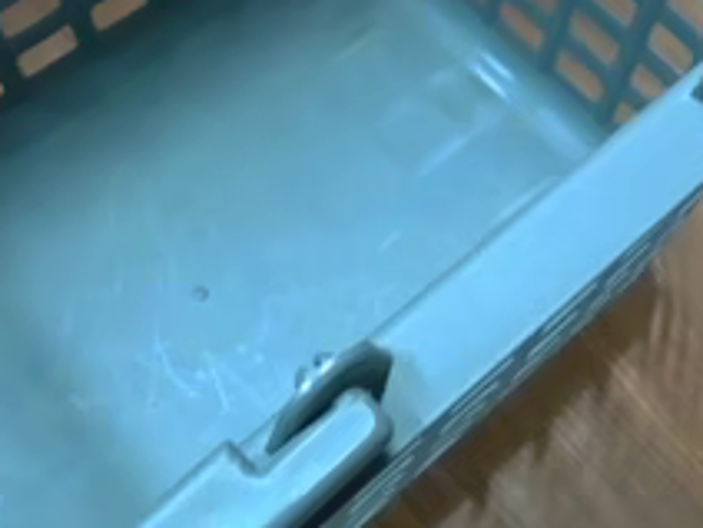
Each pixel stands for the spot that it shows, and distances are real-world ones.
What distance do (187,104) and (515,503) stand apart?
0.22 metres

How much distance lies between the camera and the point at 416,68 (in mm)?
491

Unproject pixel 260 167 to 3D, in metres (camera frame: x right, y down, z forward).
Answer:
(-0.037, -0.040, 0.465)

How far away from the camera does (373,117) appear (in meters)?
0.48

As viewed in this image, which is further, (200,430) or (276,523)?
(200,430)

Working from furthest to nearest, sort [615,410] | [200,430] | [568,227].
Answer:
[615,410]
[200,430]
[568,227]

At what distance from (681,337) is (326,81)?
19.3 cm

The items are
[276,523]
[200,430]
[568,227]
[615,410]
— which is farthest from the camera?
[615,410]

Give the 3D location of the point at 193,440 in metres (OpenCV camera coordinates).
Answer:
(-0.058, 0.067, 0.414)

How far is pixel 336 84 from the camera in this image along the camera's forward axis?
0.48 m

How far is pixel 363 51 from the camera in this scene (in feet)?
1.62

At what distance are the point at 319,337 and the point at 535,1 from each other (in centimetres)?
17.0

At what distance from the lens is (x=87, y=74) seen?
47.8 cm

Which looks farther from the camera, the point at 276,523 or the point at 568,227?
the point at 568,227

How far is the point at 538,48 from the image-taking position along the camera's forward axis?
0.47 m

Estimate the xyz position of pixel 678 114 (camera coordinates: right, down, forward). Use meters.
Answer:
(0.056, -0.026, 0.182)

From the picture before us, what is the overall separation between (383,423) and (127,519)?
275mm

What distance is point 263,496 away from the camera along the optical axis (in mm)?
145

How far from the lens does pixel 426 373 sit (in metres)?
0.16

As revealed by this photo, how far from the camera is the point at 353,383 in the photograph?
153mm

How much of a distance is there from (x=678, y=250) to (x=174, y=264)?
223 mm

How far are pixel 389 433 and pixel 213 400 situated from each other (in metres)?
0.28

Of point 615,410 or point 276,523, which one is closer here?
point 276,523
